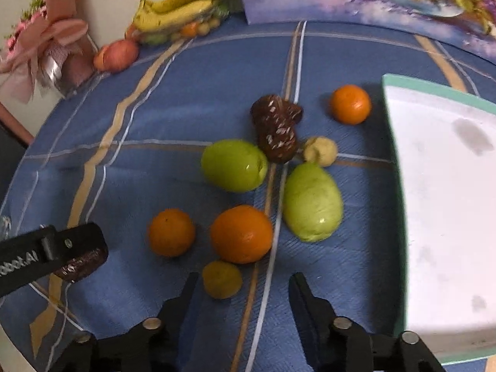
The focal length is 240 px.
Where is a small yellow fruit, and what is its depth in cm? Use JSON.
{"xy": [221, 278], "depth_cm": 14.1}
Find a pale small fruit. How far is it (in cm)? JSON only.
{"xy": [319, 150], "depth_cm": 16.0}
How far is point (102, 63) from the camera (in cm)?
36.5
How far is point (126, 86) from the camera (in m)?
0.321
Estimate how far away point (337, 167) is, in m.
0.171
